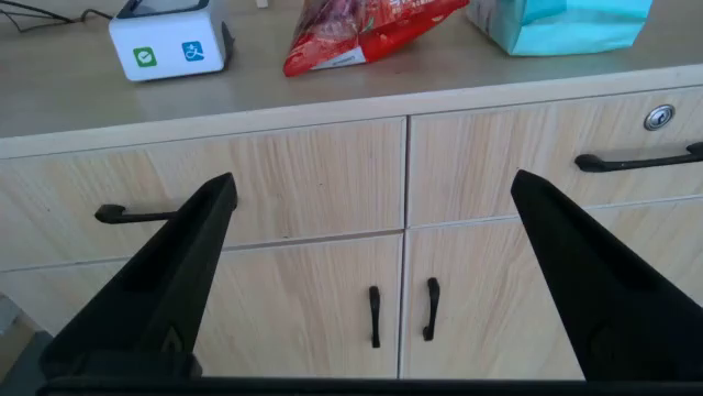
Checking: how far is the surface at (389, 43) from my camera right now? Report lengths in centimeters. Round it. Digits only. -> 26
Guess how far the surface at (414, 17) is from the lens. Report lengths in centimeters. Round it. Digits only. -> 25
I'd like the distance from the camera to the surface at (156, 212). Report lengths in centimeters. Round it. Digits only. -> 27
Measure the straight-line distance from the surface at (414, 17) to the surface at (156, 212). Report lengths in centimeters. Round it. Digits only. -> 24
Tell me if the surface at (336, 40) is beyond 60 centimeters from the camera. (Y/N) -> N.
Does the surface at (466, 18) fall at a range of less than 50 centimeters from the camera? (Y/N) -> Y.
